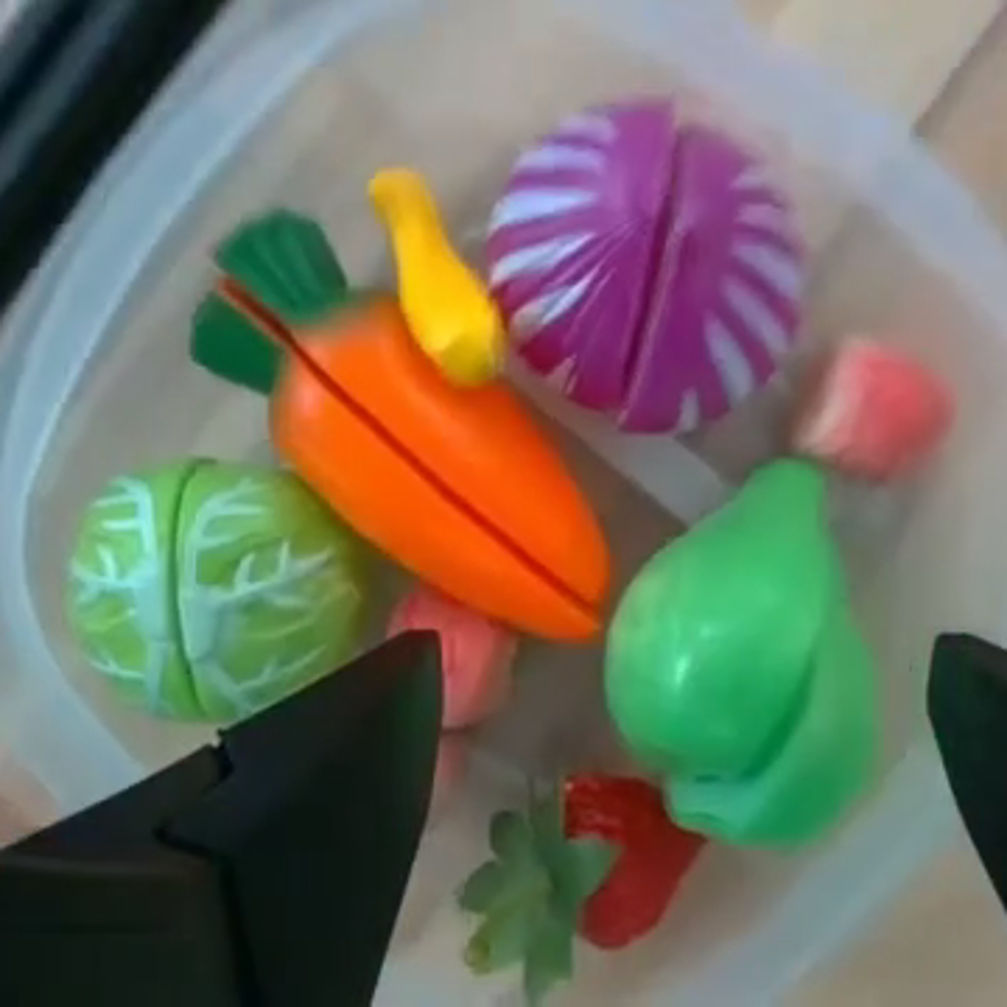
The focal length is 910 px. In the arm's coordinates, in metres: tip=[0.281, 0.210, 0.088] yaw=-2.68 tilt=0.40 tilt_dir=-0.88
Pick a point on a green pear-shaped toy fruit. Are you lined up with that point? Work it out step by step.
Green pear-shaped toy fruit: pixel (739, 667)
Spot straight below the gripper: (693, 642)
Offset right in the image ≈ 0.007 m
Offset up in the image ≈ -0.004 m
Image right, in the arm's axes = (cos(yaw), sin(yaw)) = (cos(-2.68), sin(-2.68)) = (-0.895, -0.445)
Image up, in the arm's axes = (-sin(yaw), cos(yaw)) = (0.445, -0.895)
Move = offset right × image right + offset up × image up = 0.007 × (-0.895, -0.445) + (-0.004) × (0.445, -0.895) = (-0.008, 0.000) m
New position = tip + move = (0.281, 0.210) + (-0.008, 0.000) = (0.273, 0.210) m
Length of the move = √((-0.008)² + 0.000²) = 0.008 m
Lined up (within 0.02 m)? 0.008 < 0.02, so yes
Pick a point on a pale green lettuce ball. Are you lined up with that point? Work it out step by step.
Pale green lettuce ball: pixel (216, 591)
Spot straight below the gripper: (693, 642)
Offset right in the image ≈ -0.079 m
Offset up in the image ≈ 0.008 m
Image right, in the arm's axes = (cos(yaw), sin(yaw)) = (cos(-2.68), sin(-2.68)) = (-0.895, -0.445)
Image up, in the arm's axes = (-sin(yaw), cos(yaw)) = (0.445, -0.895)
Move = offset right × image right + offset up × image up = -0.079 × (-0.895, -0.445) + 0.008 × (0.445, -0.895) = (0.074, 0.028) m
New position = tip + move = (0.281, 0.210) + (0.074, 0.028) = (0.355, 0.238) m
Length of the move = √(0.074² + 0.028²) = 0.079 m
Lined up (within 0.02 m)? 0.079 ≥ 0.02, so no
